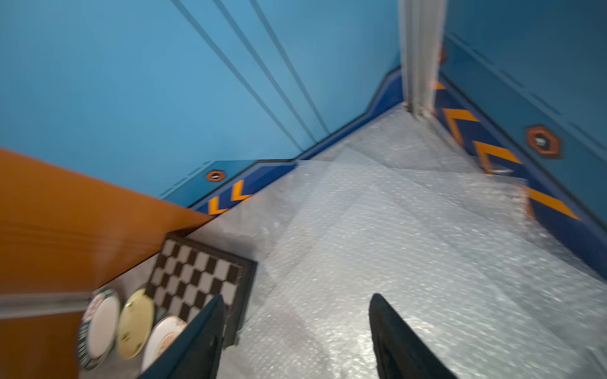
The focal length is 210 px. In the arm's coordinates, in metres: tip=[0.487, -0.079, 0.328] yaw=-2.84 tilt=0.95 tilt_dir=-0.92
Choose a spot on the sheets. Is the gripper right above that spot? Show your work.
Sheets: at (394, 245)
Where the gripper would land: (380, 290)
Error right in the picture: about 0.032 m
Error up in the picture: about 0.065 m
Picture right, in the arm's axes = (cos(yaw), sin(yaw)) = (cos(-2.84), sin(-2.84)) = (-0.955, -0.297)
Picture up, in the arm's axes = (-sin(yaw), cos(yaw)) = (0.297, -0.955)
Move = error right * picture right + error up * picture up = 0.032 * (-0.955, -0.297) + 0.065 * (0.297, -0.955) = (-0.011, -0.072) m
Goal = tip + move = (0.487, -0.079) + (-0.011, -0.072) = (0.476, -0.151) m
Length of the move = sqrt((-0.011)^2 + (-0.072)^2) = 0.073 m
Lined up (within 0.02 m)? 0.073 >= 0.02, so no
